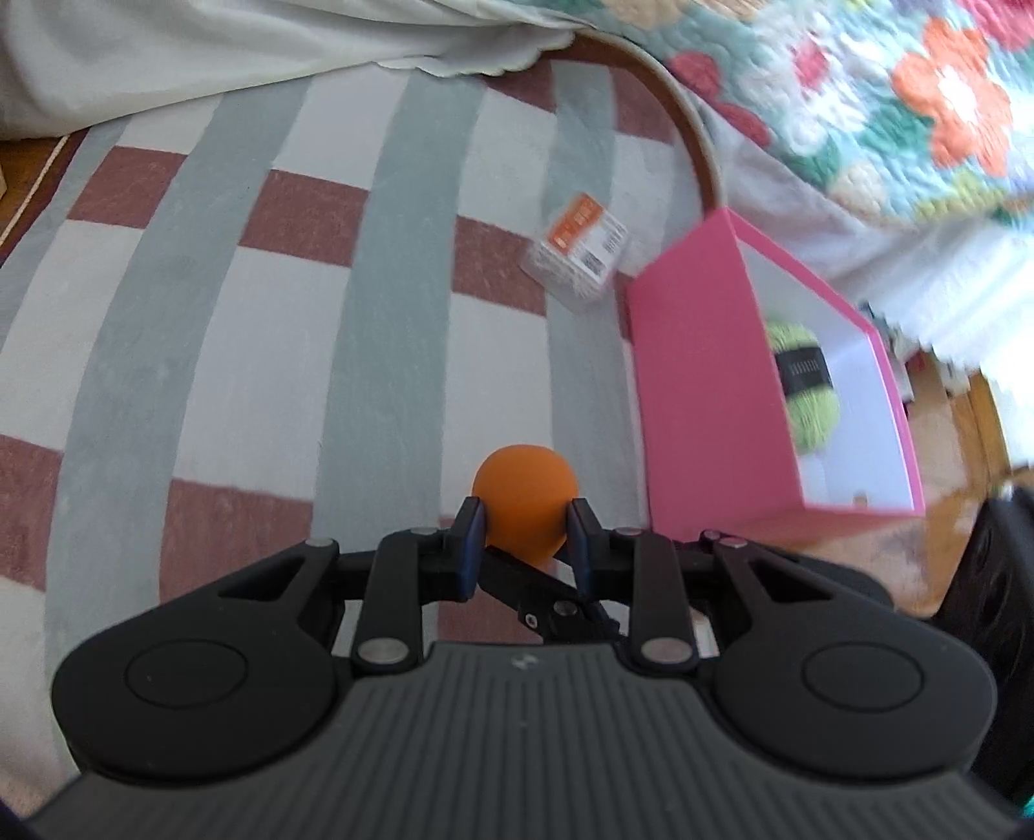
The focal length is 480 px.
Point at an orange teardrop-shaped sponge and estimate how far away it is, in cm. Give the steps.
Position in the image: (525, 501)
Edges: (505, 551), (542, 446)
Apparent size = sqrt((542 - 505)^2 + (551 - 446)^2) = 111 px
Real size ≈ 3.8 cm
Distance from the camera = focal length * real size / apparent size = 480 * 3.8 / 111 = 16.4 cm
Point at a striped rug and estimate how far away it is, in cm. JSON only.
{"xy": [272, 362], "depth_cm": 22.4}
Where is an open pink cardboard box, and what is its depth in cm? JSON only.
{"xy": [705, 401], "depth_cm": 27.6}
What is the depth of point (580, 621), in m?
0.13
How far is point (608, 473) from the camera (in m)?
0.30
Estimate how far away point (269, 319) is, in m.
0.23
